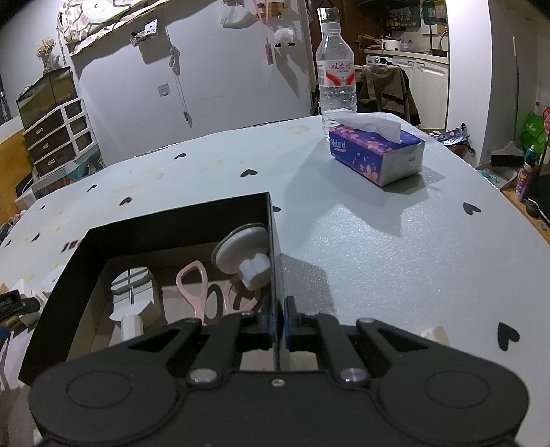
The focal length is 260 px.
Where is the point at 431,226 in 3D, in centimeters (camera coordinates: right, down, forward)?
(16.1, -1.3, 24.1)

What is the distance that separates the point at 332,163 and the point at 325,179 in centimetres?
5.3

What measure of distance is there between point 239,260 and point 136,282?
4.24 inches

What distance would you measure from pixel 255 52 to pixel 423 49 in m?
2.153

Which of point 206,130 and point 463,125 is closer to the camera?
point 206,130

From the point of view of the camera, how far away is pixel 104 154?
42.50 inches

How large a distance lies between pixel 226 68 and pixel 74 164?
82.0 centimetres

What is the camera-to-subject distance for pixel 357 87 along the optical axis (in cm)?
92.1

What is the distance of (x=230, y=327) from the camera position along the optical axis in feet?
0.265

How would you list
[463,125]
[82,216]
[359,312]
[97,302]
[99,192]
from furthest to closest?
[463,125]
[99,192]
[82,216]
[97,302]
[359,312]

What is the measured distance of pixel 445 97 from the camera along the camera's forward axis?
1.328 m

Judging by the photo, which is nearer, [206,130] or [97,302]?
[97,302]

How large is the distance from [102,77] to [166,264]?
1236 millimetres

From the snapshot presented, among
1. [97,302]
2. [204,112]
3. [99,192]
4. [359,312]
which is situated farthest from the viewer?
[204,112]

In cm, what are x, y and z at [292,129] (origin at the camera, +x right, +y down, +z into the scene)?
(2.4, -23.7, 52.0)

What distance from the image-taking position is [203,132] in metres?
1.093

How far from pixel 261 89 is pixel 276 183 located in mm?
872

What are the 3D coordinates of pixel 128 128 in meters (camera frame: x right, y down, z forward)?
(-0.762, -0.550, 1.026)

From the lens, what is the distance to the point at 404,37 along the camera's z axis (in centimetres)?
200.3

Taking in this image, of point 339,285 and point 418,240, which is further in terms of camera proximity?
point 418,240

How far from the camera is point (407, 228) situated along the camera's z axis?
24.4cm

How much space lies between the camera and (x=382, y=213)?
26.8 cm

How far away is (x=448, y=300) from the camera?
0.571 ft
